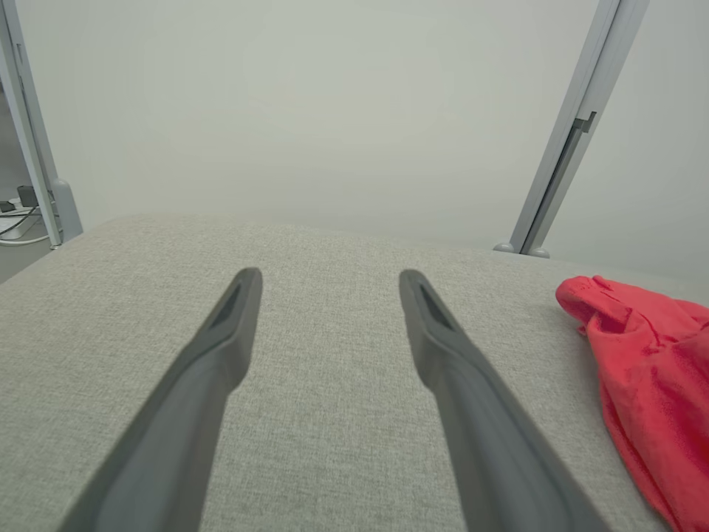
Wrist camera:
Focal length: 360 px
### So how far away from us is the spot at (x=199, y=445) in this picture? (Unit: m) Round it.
0.06 m

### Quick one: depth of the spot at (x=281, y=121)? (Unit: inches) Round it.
26 in

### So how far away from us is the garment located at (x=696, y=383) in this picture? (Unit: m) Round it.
0.20 m

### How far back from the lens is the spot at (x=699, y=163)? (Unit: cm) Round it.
62 cm

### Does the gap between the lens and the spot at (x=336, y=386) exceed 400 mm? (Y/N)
N

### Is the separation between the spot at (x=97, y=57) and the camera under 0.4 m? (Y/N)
N

